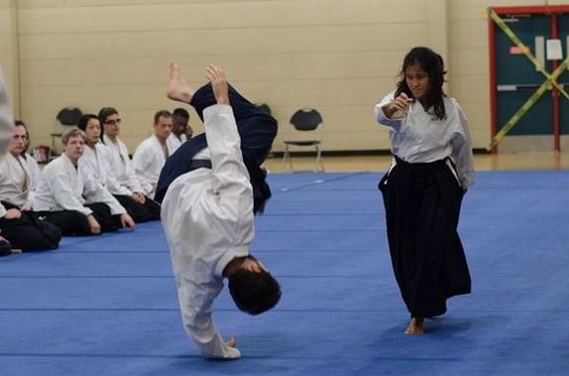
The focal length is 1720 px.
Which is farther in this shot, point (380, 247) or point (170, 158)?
point (380, 247)

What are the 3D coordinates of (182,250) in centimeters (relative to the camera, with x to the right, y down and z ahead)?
(-45, 27, 754)

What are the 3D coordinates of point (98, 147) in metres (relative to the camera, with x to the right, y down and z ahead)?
(-1.78, -0.39, 16.47)

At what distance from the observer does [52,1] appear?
31.6m

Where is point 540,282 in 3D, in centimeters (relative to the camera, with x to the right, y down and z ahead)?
(159, 58, 1064)

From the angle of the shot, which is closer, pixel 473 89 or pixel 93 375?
pixel 93 375

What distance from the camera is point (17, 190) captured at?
14.5 meters

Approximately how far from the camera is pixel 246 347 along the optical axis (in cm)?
819

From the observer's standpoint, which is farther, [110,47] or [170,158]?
[110,47]

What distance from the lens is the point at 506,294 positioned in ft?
33.3

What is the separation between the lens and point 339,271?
1168cm

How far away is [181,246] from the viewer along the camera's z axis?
7.54 meters

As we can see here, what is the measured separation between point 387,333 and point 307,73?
22015mm

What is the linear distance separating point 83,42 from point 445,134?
23.3 m

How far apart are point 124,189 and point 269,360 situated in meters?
9.68

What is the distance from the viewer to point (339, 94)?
30.3 metres

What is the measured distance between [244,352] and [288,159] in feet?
68.0

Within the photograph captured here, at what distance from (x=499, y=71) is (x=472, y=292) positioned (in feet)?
65.4

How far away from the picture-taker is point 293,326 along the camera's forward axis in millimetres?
8854

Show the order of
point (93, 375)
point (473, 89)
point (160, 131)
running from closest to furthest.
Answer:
point (93, 375) → point (160, 131) → point (473, 89)

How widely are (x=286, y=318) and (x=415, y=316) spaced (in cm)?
89

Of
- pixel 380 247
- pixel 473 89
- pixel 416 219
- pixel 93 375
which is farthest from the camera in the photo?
pixel 473 89

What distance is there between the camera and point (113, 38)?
31339 millimetres
